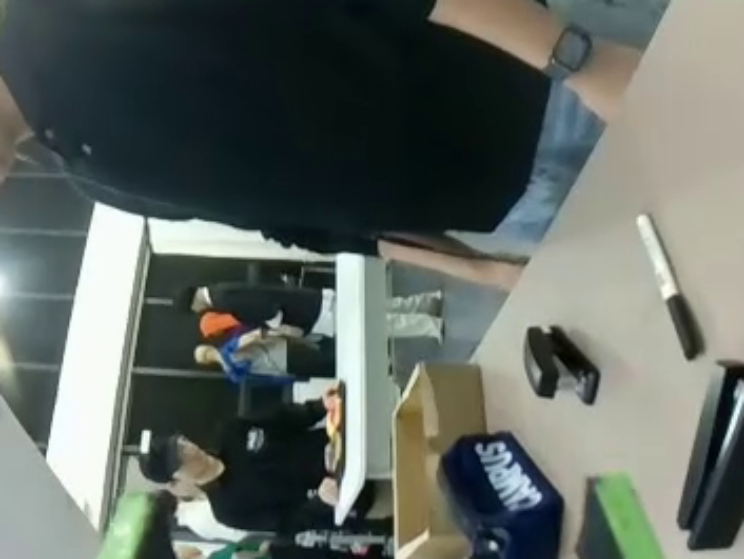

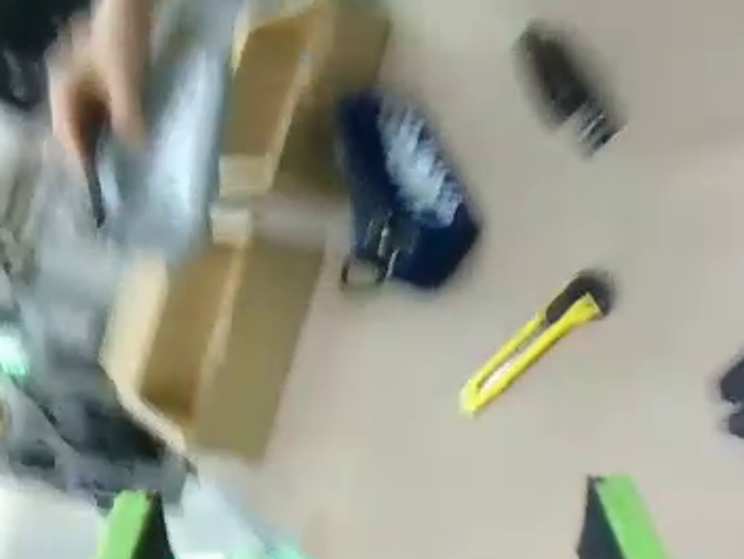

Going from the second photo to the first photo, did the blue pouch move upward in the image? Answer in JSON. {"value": "no"}
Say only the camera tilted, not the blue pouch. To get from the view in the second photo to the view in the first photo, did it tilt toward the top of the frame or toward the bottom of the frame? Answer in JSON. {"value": "toward the top of the frame"}
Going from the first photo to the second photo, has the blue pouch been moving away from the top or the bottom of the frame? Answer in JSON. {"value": "the bottom"}
